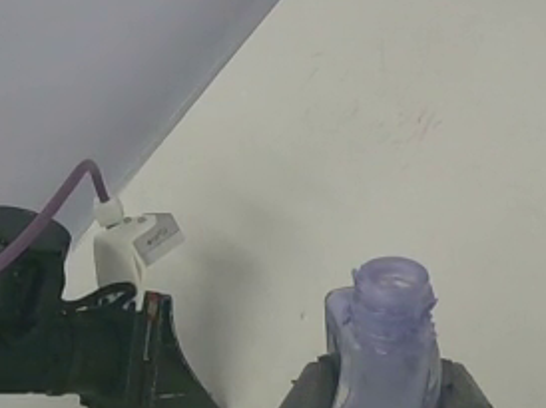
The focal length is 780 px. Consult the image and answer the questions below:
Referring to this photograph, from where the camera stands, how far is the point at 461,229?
24.43 inches

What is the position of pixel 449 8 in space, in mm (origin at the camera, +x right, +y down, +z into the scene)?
(170, -187, 751)

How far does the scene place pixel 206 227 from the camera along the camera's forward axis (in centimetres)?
77.2

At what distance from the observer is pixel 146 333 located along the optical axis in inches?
22.50

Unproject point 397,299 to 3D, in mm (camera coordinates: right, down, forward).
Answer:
(20, 15, 120)

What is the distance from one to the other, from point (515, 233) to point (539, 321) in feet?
0.257

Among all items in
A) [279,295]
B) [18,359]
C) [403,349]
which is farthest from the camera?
[279,295]

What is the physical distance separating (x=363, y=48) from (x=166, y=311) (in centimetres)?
35.1

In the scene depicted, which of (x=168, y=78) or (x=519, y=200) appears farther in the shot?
(x=168, y=78)

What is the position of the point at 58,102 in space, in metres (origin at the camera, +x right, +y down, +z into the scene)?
(-0.220, -0.104, 0.877)

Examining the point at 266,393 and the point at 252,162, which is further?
the point at 252,162

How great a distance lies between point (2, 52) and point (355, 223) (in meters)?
0.394

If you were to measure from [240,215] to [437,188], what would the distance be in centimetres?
19.9

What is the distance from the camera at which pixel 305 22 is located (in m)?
0.849

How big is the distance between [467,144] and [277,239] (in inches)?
7.50

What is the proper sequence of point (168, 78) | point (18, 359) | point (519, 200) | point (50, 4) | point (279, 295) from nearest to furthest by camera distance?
point (18, 359) → point (519, 200) → point (279, 295) → point (50, 4) → point (168, 78)

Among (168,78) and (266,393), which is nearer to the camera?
(266,393)

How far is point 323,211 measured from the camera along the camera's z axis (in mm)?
705

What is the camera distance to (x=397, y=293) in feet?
0.396

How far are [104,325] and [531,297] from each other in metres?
0.309

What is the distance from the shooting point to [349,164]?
2.357ft

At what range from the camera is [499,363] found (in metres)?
0.545

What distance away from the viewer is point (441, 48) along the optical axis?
0.731 meters
